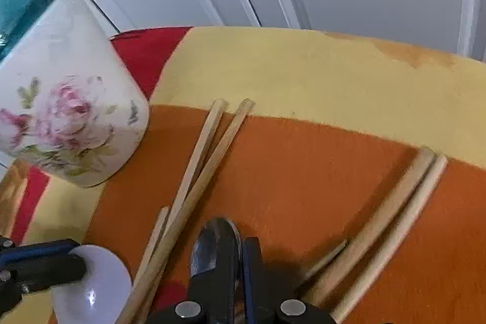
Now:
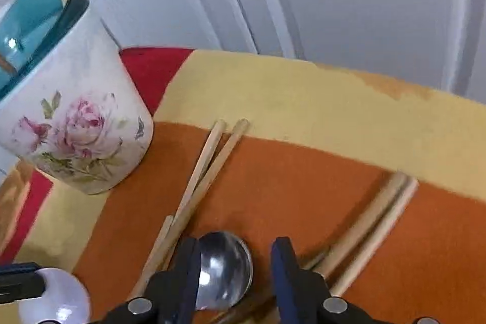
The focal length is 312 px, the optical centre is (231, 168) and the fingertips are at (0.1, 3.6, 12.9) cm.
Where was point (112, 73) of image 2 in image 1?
[98, 55]
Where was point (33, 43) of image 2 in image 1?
[9, 29]
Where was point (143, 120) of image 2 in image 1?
[137, 105]
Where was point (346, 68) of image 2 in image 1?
[357, 36]
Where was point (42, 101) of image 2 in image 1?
[19, 89]
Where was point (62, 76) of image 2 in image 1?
[39, 60]
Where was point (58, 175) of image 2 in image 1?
[48, 169]
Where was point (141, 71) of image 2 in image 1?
[135, 54]
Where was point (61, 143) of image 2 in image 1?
[45, 134]
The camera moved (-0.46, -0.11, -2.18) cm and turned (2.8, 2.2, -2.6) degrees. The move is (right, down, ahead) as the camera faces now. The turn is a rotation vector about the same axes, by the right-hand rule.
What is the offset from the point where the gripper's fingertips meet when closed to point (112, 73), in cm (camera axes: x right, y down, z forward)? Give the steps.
In image 1: (98, 55)
Lens distortion: too large to triangulate
Depth by eye ≈ 18.3 cm
Right of the camera ≈ -7.6 cm
Down from the camera ≈ -6.1 cm
Offset = (right, down, depth) - fingertips = (-7.6, -6.1, 18.3) - (0.1, 3.6, 12.9) = (-7.7, -9.7, 5.4) cm
Between the fingers? no
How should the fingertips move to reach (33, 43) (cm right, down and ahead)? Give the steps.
In image 1: (9, 29)
Lens distortion: too large to triangulate
Depth by eye ≈ 20.3 cm
Right of the camera ≈ -16.2 cm
Down from the camera ≈ -10.2 cm
Offset = (right, down, depth) - fingertips = (-16.2, -10.2, 20.3) - (0.1, 3.6, 12.9) = (-16.3, -13.8, 7.4) cm
Between the fingers? no
